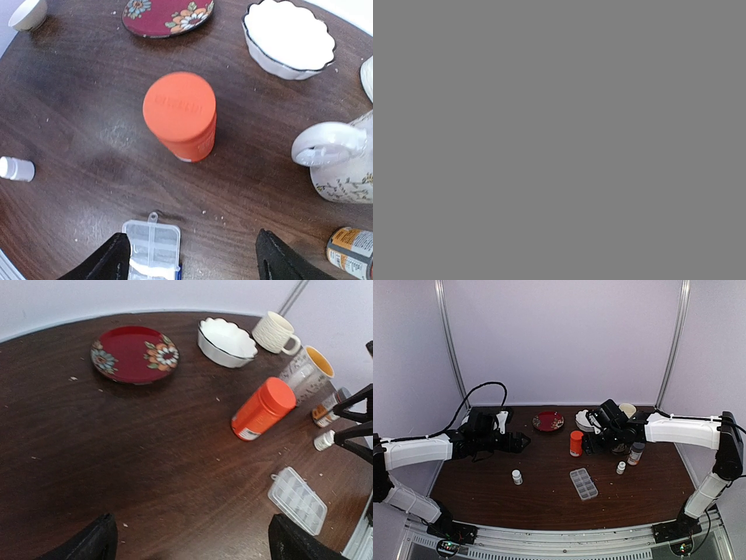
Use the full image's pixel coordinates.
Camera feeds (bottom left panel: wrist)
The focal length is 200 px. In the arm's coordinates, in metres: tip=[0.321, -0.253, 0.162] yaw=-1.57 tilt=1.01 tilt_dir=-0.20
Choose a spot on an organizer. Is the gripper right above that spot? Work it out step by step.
Organizer: pixel (297, 500)
Spot straight below the gripper: (156, 530)
Gap right in the image ≈ 0.237 m
Gap up in the image ≈ 0.042 m
Image right, in the arm's axes = (cos(yaw), sin(yaw)) = (cos(-1.57), sin(-1.57)) = (0.001, -1.000)
Image up, in the arm's axes = (-sin(yaw), cos(yaw)) = (1.000, 0.001)
Move = gap right × image right + gap up × image up = 0.237 × (0.001, -1.000) + 0.042 × (1.000, 0.001) = (0.042, -0.237) m
Target = tip + move = (0.321, -0.253) + (0.042, -0.237) = (0.363, -0.490) m
Length of the move = √(0.042² + (-0.237)²) = 0.241 m
Lined up (within 0.02 m)? 0.241 ≥ 0.02, so no
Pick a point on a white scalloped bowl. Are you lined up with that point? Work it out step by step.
White scalloped bowl: pixel (227, 338)
Spot straight below the gripper: (156, 530)
Gap right in the image ≈ 0.119 m
Gap up in the image ≈ 0.403 m
Image right, in the arm's axes = (cos(yaw), sin(yaw)) = (cos(-1.57), sin(-1.57)) = (0.001, -1.000)
Image up, in the arm's axes = (-sin(yaw), cos(yaw)) = (1.000, 0.001)
Move = gap right × image right + gap up × image up = 0.119 × (0.001, -1.000) + 0.403 × (1.000, 0.001) = (0.403, -0.119) m
Target = tip + move = (0.321, -0.253) + (0.403, -0.119) = (0.724, -0.372) m
Length of the move = √(0.403² + (-0.119)²) = 0.420 m
Lined up (within 0.02 m)? 0.420 ≥ 0.02, so no
